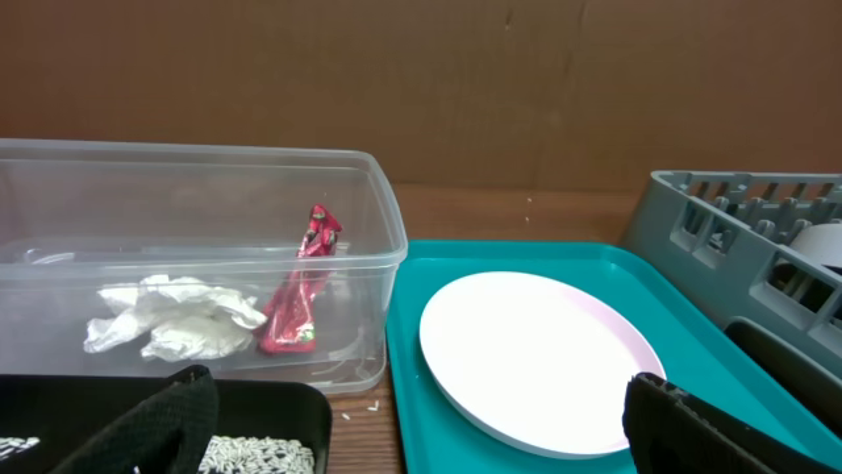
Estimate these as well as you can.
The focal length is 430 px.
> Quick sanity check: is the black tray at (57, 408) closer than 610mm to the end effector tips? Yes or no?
yes
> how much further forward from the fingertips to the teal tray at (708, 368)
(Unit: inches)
around 8.1in
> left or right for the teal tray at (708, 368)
right
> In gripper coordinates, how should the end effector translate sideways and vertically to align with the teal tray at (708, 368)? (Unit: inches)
9.6in to the right, 7.3in down
